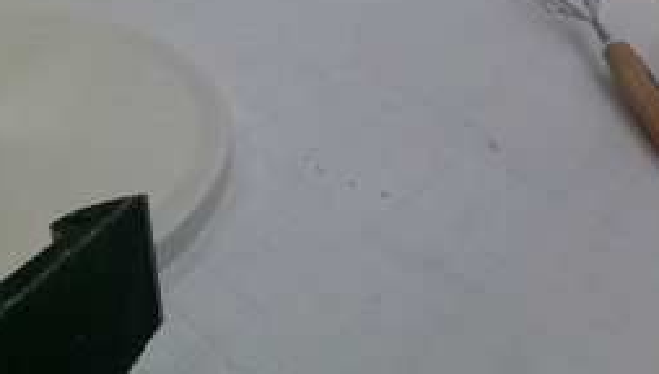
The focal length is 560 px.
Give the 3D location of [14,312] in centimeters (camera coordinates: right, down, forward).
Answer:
(-3.4, 1.4, 6.3)

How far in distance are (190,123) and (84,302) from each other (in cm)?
18.2

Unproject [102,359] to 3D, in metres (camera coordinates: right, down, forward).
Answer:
(-0.032, 0.024, 0.081)

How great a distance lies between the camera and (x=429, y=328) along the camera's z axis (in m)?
0.19

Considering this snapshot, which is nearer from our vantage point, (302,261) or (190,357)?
(190,357)

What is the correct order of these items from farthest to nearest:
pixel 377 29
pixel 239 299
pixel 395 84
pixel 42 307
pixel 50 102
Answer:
pixel 377 29 → pixel 395 84 → pixel 50 102 → pixel 239 299 → pixel 42 307

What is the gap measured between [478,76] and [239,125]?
177 mm

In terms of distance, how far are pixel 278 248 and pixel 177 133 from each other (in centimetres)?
7.2

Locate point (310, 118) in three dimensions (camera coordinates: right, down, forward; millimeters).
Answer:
(-10, -36, 295)

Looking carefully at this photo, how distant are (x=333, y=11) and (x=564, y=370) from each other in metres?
0.33

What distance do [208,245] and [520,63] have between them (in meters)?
0.29

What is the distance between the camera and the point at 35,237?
0.18 metres

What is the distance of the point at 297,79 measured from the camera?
332 millimetres

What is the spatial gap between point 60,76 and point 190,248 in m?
0.12

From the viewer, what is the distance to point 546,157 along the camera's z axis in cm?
29.4

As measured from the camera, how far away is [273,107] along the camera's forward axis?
0.30m

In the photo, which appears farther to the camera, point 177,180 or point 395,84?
point 395,84

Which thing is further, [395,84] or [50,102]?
[395,84]

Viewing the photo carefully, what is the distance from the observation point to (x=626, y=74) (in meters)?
0.34

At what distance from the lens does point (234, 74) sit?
1.065 feet

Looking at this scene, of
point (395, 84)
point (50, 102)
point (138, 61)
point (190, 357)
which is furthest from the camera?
point (395, 84)

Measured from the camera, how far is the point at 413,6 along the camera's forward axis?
1.505 ft

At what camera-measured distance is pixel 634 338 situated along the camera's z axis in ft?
0.63
